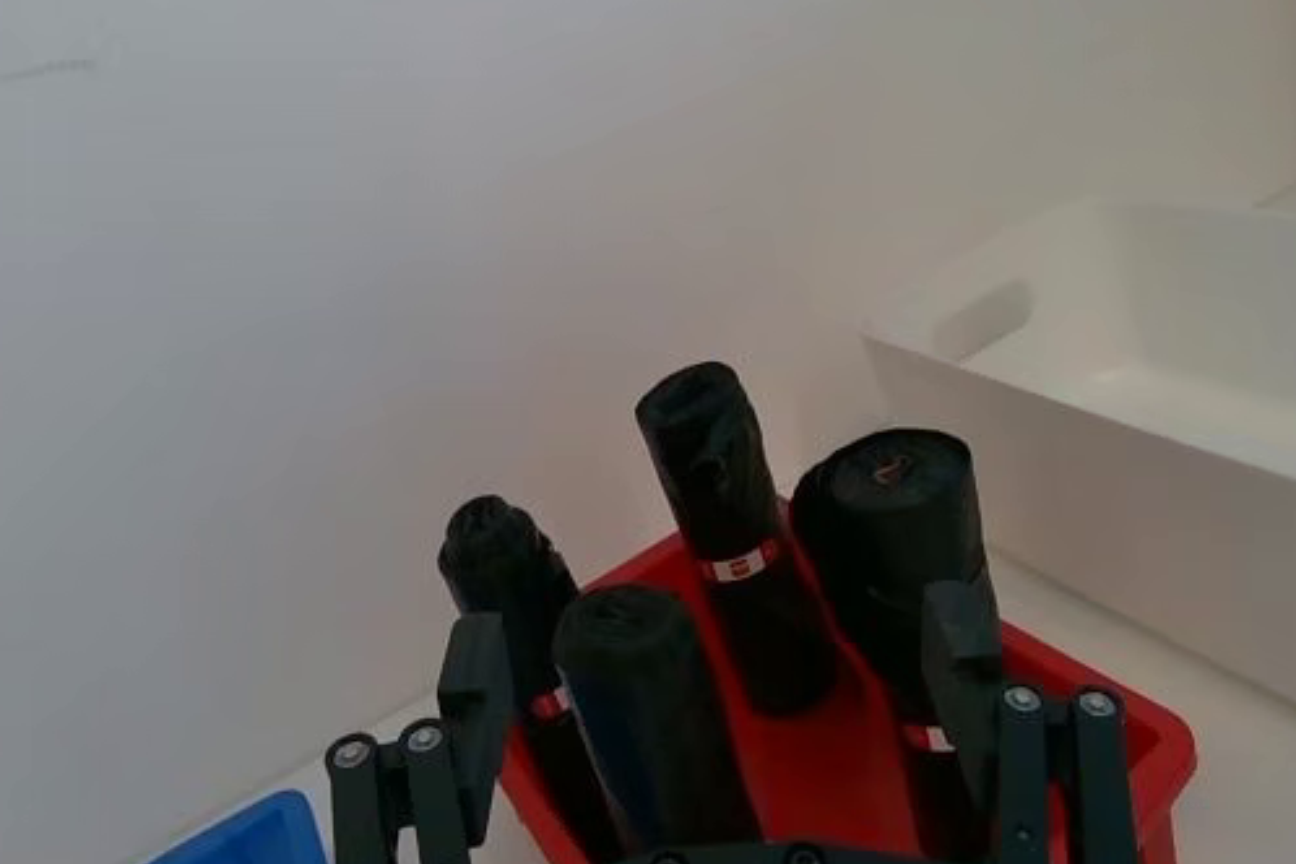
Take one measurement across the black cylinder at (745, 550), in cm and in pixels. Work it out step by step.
Actual size ≈ 15.8 cm
Edges: (679, 373), (805, 710)
Size in pixels = √((805 − 679)² + (710 − 373)²) = 360 px
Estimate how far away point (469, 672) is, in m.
0.166
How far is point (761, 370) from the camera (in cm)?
60.7
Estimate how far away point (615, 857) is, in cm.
39.6
